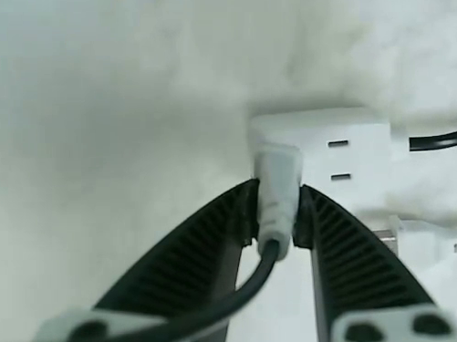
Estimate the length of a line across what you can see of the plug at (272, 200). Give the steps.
Real span ≈ 1.2 cm
Edges: (258, 200), (299, 202)
Span in pixels = √((299 − 258)² + (202 − 200)²) = 41 px
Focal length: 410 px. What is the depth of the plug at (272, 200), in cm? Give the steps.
Depth = focal length × real span / span in pixels = 410 × 1.2 / 41 = 12.0 cm
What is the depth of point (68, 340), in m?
0.070
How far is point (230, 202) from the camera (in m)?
0.121
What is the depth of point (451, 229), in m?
0.162
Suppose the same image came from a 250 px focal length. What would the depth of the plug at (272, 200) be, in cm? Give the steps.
Depth = focal length × real span / span in pixels = 250 × 1.2 / 41 = 7.3 cm
